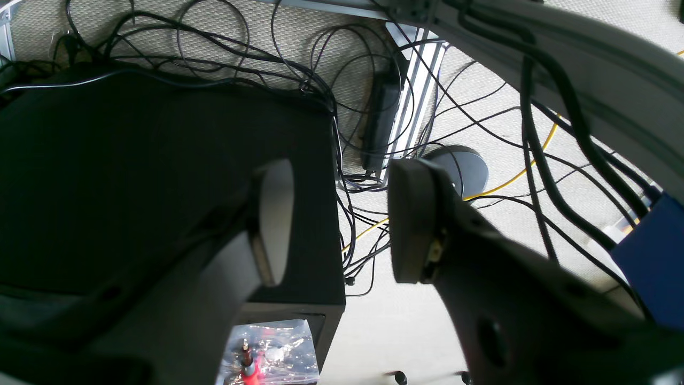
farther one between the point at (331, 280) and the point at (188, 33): The point at (188, 33)
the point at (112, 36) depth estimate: 50 cm
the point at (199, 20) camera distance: 50 cm
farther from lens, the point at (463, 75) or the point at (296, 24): The point at (463, 75)
